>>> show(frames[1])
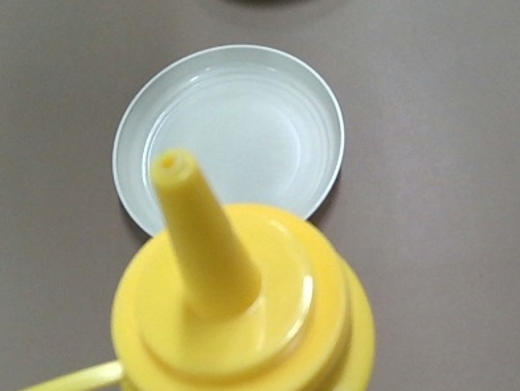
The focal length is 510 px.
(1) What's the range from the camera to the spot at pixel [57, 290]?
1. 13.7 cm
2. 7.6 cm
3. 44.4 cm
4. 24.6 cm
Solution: 3
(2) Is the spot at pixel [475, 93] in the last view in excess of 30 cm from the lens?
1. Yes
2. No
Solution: 1
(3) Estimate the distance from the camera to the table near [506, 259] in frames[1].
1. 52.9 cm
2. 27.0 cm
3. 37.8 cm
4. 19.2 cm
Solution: 3
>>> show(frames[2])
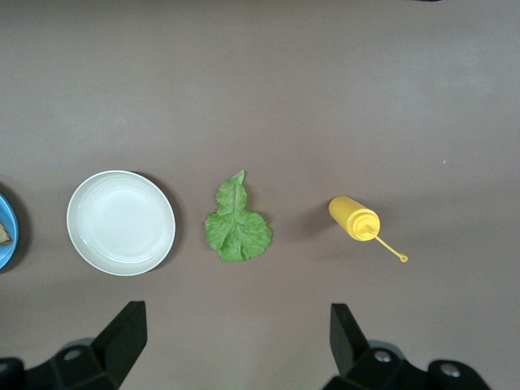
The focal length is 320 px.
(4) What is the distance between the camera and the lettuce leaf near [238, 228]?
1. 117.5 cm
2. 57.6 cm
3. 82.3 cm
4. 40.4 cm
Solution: 2
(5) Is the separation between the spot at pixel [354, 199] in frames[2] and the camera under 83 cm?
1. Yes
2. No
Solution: 1
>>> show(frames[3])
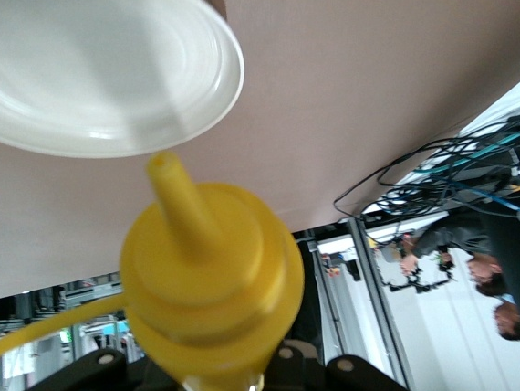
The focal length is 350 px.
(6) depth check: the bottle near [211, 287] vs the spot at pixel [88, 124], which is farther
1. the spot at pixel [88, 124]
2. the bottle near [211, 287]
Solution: 1
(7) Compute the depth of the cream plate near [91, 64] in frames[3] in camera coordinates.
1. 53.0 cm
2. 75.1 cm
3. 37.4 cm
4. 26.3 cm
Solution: 4
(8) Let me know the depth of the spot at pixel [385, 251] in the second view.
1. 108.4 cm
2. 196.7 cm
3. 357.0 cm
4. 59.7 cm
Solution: 4
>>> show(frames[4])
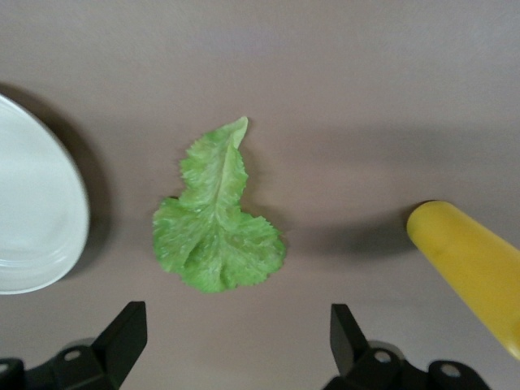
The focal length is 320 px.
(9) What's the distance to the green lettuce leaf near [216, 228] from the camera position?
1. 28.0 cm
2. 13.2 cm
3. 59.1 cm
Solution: 1
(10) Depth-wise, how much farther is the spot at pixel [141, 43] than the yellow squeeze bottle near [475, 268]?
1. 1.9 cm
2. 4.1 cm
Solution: 2
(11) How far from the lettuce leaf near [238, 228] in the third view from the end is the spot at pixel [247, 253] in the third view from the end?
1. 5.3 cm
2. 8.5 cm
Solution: 1
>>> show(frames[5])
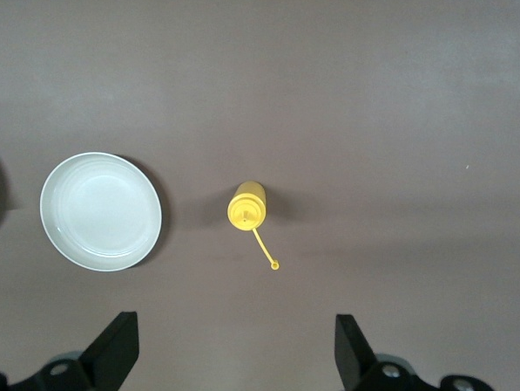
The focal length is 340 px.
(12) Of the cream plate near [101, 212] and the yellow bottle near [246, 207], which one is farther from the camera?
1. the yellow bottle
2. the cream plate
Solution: 2
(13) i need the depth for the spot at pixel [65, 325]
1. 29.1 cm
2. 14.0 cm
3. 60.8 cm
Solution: 3
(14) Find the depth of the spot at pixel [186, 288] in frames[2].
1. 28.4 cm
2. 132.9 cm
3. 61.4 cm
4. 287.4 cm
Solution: 3
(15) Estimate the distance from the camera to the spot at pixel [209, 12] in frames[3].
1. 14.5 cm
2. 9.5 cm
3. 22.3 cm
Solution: 3
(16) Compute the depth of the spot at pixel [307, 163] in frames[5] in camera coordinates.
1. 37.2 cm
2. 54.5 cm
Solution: 2
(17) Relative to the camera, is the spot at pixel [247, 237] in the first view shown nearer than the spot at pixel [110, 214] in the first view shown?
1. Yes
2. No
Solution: 1
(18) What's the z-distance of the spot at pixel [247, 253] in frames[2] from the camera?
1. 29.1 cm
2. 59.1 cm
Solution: 2
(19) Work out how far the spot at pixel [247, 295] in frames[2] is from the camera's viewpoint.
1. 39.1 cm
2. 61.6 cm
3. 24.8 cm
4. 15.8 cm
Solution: 2
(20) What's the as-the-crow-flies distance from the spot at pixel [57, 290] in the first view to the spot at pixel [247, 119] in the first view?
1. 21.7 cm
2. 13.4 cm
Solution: 1
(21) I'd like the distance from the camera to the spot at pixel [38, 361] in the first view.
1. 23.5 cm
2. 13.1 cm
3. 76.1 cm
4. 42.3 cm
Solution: 4
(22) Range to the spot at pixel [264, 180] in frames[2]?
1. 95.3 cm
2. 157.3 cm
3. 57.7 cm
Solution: 3
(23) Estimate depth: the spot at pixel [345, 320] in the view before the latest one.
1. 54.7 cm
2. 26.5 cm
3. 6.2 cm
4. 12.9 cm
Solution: 4
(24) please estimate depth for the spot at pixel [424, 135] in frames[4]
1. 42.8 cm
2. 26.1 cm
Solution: 2
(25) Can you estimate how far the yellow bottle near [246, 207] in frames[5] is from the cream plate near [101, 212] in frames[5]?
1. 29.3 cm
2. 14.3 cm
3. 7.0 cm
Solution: 1
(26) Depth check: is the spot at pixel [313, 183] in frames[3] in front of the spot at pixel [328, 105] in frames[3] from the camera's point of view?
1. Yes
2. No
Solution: 2
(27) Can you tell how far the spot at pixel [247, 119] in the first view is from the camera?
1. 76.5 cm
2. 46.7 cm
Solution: 2
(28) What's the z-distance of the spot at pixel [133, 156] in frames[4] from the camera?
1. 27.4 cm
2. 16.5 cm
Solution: 1
